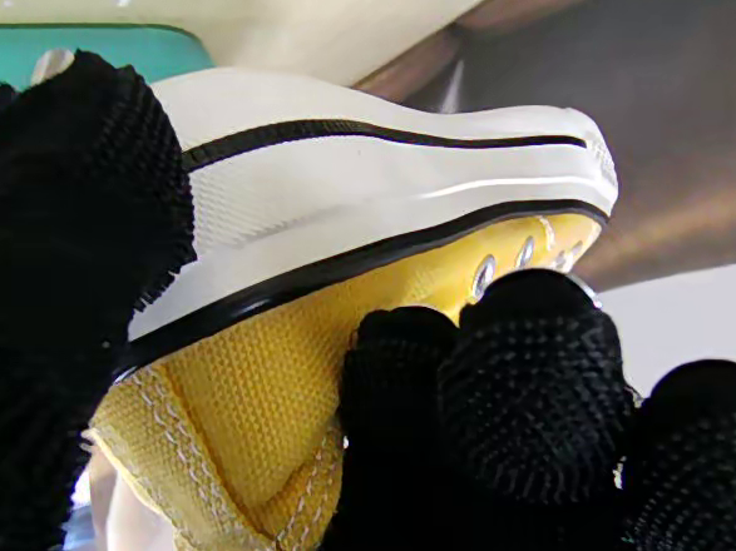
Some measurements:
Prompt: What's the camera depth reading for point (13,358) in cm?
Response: 5.9 cm

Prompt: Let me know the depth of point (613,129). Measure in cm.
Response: 45.4 cm

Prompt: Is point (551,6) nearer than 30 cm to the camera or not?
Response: No

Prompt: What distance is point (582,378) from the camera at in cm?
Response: 8.5 cm

